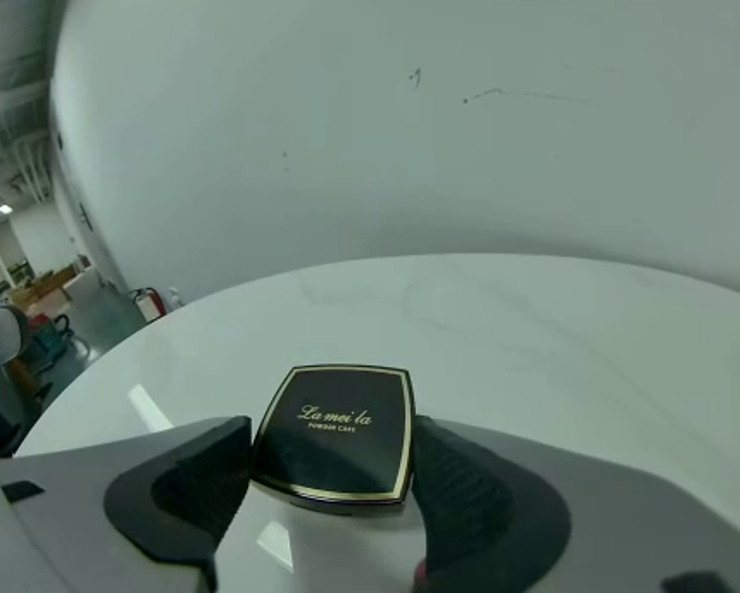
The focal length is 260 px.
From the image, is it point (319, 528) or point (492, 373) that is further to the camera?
point (492, 373)

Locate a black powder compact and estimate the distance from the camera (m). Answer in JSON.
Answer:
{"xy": [337, 438], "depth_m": 0.090}

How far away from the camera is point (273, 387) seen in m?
0.186

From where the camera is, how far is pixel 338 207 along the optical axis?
420mm

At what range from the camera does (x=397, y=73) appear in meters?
0.271

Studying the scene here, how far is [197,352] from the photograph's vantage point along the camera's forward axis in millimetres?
225

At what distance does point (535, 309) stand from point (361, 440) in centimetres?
21.0

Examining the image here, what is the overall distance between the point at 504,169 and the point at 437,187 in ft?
0.288

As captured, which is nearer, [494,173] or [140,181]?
[494,173]

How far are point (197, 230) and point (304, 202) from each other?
1.523ft

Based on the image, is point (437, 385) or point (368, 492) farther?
point (437, 385)

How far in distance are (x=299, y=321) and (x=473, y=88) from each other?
12.86 inches

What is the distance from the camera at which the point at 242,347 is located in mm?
228

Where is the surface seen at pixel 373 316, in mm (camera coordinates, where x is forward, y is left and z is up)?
(247, -4, -19)

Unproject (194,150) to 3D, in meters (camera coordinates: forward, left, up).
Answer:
(0.503, 0.421, 0.362)

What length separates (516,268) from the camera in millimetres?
287

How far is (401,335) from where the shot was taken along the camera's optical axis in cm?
22.1

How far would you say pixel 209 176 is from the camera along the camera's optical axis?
52.5 cm
